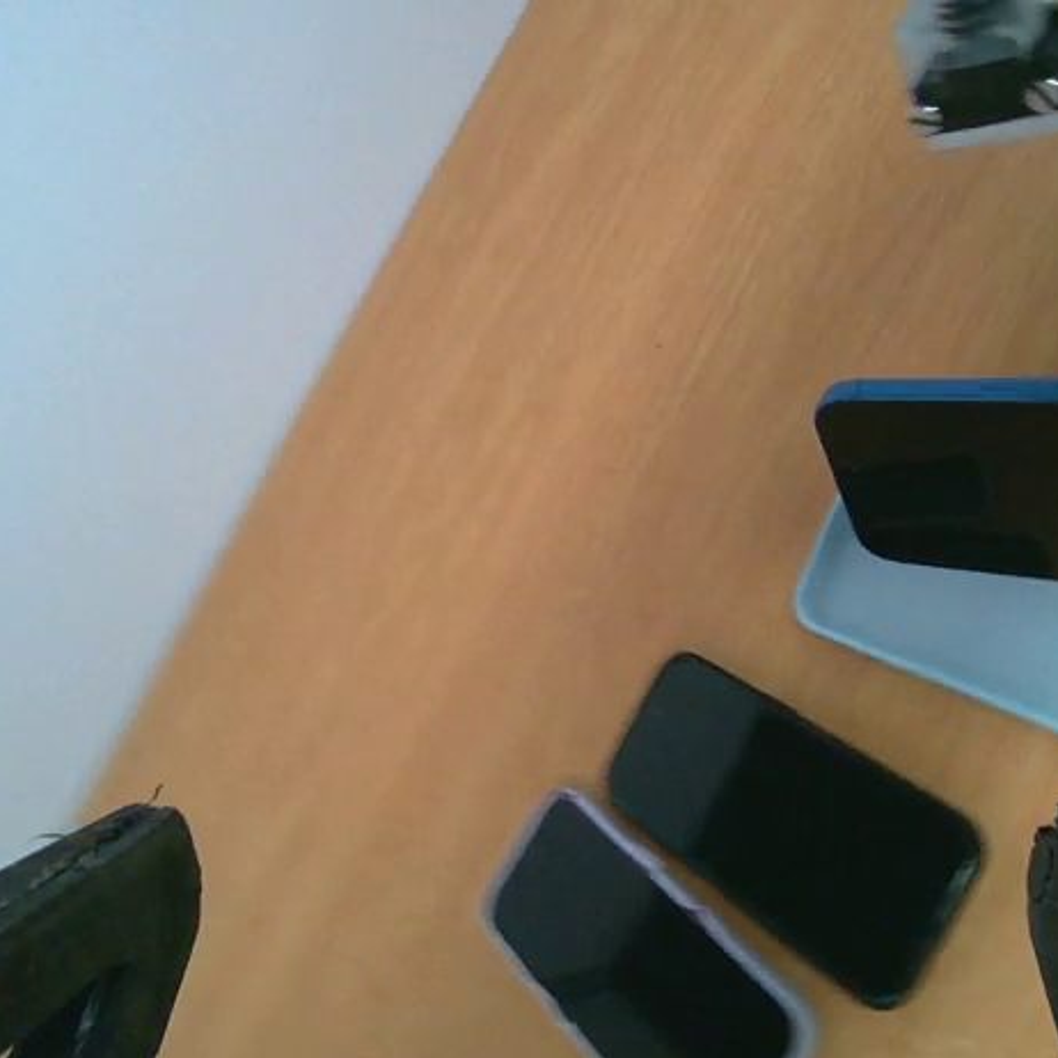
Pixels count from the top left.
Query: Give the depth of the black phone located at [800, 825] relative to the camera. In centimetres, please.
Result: Approximately 34 cm.
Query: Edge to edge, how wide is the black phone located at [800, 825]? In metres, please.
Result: 0.07 m wide.
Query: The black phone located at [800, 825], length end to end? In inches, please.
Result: 6 in, roughly.
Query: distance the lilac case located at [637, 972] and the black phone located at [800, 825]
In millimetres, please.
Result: 90 mm or so.
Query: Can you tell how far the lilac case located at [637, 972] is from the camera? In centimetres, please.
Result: Approximately 36 cm.
